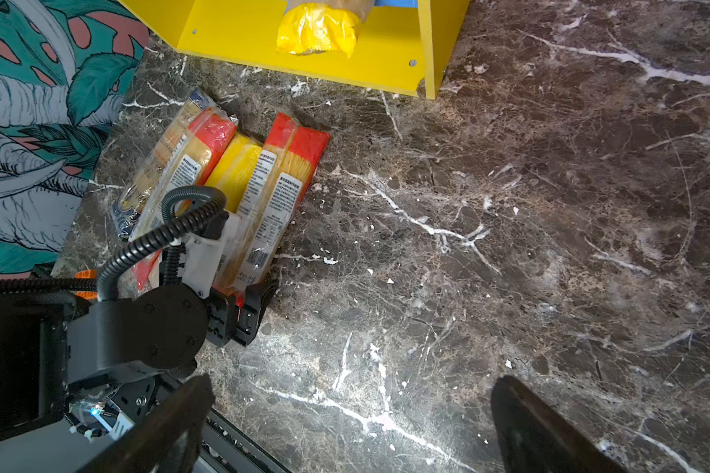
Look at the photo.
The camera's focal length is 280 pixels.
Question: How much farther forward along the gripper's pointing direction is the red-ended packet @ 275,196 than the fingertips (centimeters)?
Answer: 31.1 centimeters ahead.

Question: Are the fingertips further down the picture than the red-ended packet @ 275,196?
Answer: Yes.

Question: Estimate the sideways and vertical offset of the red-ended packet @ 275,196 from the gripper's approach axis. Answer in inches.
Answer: Shift 4.2 inches to the left and 2.0 inches down.

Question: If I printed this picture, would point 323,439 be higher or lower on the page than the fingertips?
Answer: Point 323,439 is lower in the picture.

